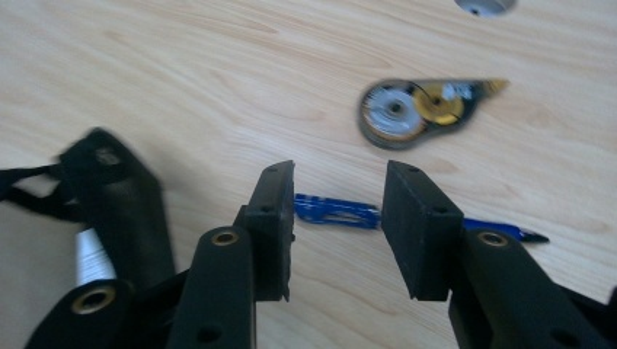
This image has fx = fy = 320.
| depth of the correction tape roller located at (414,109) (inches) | 7.9 |
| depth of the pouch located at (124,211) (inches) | 5.5 |
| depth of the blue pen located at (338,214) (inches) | 7.1 |
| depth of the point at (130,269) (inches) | 4.9 |
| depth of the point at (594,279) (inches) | 6.4 |
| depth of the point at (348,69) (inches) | 9.3 |
